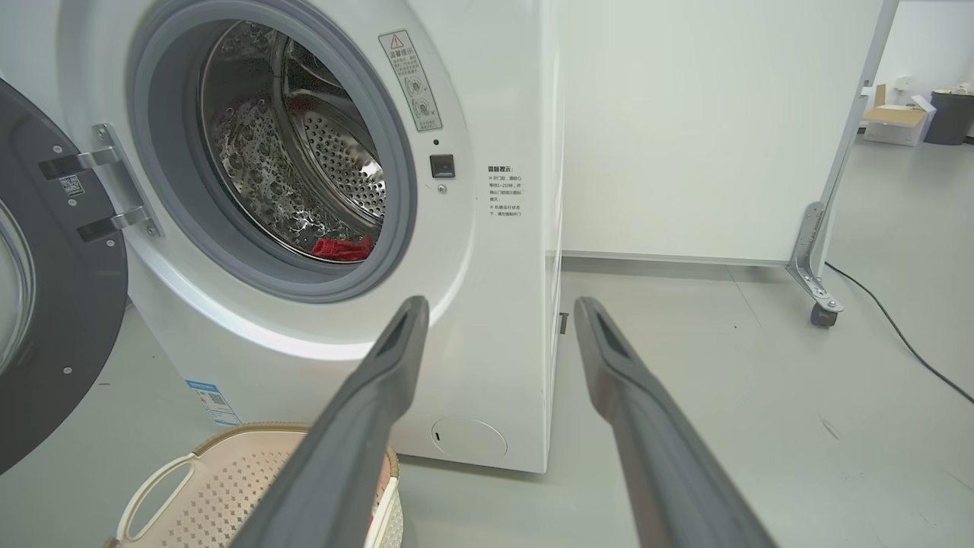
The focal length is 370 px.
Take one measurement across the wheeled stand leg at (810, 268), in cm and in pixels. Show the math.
True size ≈ 24.7 cm
Opposite edges: (802, 219), (821, 326)
Size in pixels = √((821 − 802)² + (326 − 219)²) = 109 px
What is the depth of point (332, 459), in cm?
6.2
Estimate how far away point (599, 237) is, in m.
0.952
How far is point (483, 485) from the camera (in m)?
0.551
